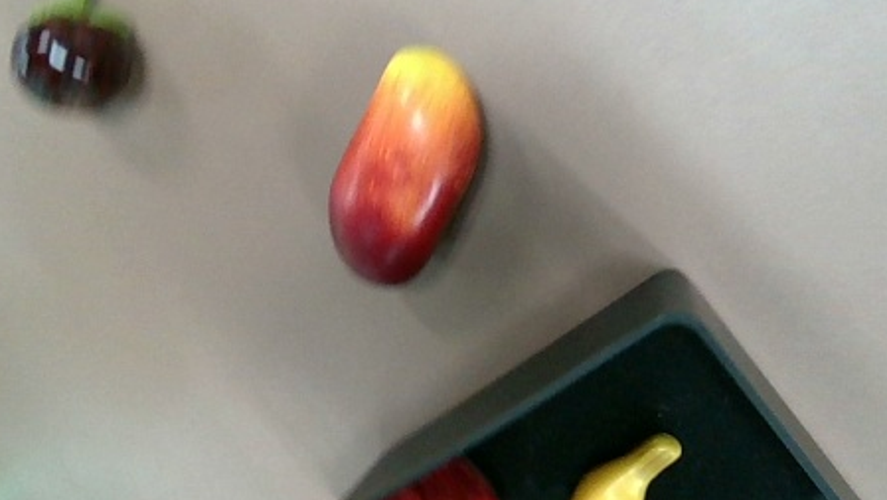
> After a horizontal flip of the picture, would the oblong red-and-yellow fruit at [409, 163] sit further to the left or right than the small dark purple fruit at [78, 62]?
left
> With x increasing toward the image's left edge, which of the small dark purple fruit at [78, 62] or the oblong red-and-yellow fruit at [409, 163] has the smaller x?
the oblong red-and-yellow fruit
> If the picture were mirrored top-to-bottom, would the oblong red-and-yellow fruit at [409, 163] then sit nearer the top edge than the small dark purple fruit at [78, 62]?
yes
